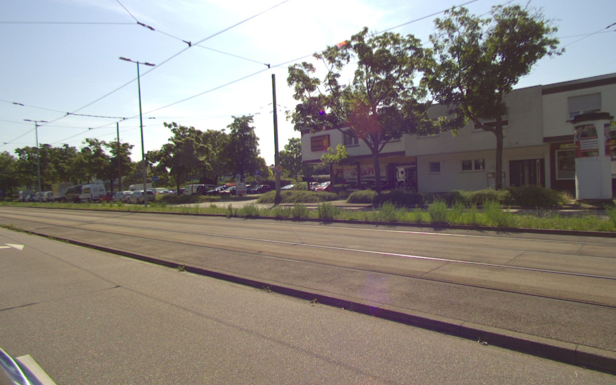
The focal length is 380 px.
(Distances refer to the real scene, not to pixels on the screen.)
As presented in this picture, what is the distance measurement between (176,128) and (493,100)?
3781cm

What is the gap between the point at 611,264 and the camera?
5.83m

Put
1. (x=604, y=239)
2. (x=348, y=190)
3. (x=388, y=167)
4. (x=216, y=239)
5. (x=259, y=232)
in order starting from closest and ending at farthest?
(x=604, y=239)
(x=216, y=239)
(x=259, y=232)
(x=348, y=190)
(x=388, y=167)

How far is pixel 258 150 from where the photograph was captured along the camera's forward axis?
47931mm

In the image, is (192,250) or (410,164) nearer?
(192,250)

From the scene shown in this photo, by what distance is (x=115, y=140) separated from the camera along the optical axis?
59.1 m

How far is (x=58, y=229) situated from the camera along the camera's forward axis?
56.3 feet

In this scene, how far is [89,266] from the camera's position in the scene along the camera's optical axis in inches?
336

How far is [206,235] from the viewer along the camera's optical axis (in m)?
12.4

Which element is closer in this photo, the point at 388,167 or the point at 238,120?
the point at 388,167

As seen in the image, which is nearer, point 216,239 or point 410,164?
point 216,239

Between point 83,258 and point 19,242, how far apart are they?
6.30 metres

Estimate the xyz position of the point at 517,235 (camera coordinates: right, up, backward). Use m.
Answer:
(5.13, -1.02, -9.12)

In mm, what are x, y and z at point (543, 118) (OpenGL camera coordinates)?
(15225, 4625, -23896)

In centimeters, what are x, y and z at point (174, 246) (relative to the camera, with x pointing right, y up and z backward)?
(-355, -140, -1037)

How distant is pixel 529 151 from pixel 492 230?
1987cm

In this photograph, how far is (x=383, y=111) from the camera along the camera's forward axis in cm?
2591

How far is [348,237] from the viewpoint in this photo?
34.7 ft

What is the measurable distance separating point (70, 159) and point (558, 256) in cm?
7837

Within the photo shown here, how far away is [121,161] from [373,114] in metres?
44.5

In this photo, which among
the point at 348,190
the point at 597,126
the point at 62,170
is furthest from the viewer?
the point at 62,170

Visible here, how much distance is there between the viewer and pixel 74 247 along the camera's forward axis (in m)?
11.8

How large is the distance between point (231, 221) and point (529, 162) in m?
21.8
